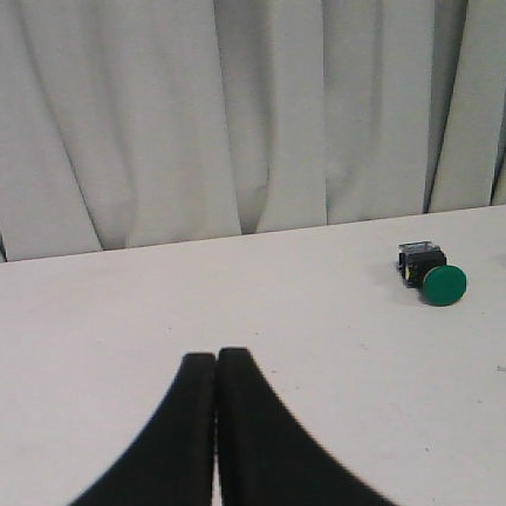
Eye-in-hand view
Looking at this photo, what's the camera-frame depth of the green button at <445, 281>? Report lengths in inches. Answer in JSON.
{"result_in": 19.8}

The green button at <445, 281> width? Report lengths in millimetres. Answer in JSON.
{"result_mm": 36}

